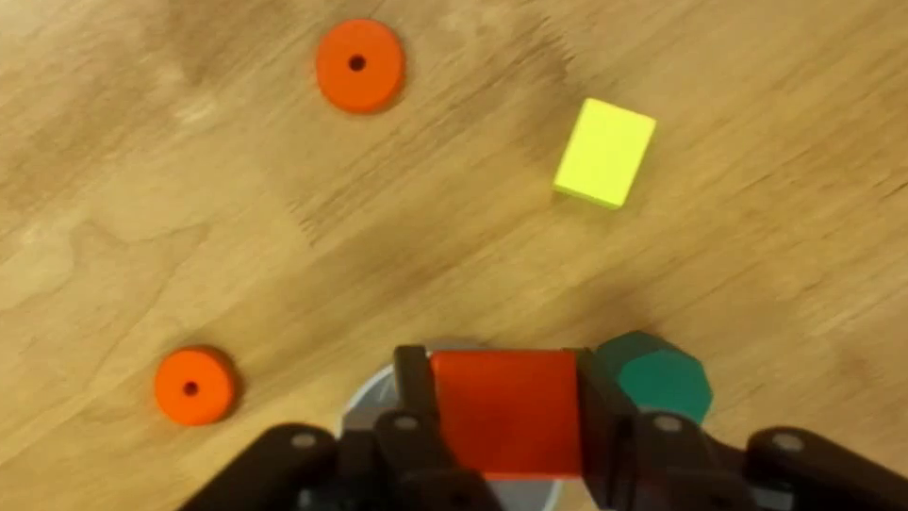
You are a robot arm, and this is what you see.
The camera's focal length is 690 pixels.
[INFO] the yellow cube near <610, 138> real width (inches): 1
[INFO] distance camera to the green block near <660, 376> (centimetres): 26
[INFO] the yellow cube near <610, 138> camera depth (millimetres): 263
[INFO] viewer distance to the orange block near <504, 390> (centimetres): 16
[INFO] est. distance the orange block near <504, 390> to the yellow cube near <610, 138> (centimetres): 15
